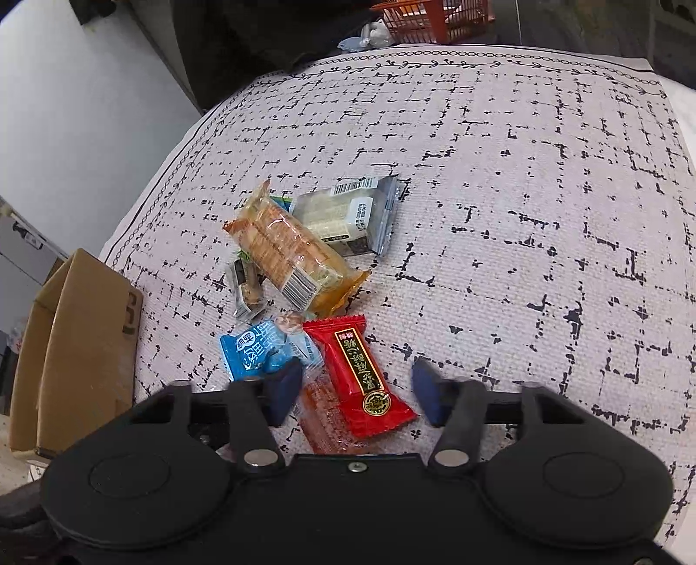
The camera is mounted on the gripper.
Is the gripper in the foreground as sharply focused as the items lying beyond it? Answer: No, the gripper in the foreground appears more blurred than the items beyond it.
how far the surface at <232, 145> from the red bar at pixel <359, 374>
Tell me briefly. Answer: Approximately 34.5 centimeters.
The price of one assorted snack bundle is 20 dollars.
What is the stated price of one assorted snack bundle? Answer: The stated price of one assorted snack bundle is 20 dollars.
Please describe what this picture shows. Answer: The picture shows several wrapped snacks on a white cloth with a dark broken-line pattern, with a black gripper in the foreground, an open cardboard box at the left and a red basket in the background.
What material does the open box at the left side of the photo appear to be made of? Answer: The open box appears to be made of brown cardboard.
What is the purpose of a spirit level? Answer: A spirit level is used to check whether a surface is perfectly horizontal or vertical.
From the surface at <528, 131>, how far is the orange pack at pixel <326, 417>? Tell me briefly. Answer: roughly 23.9 centimeters
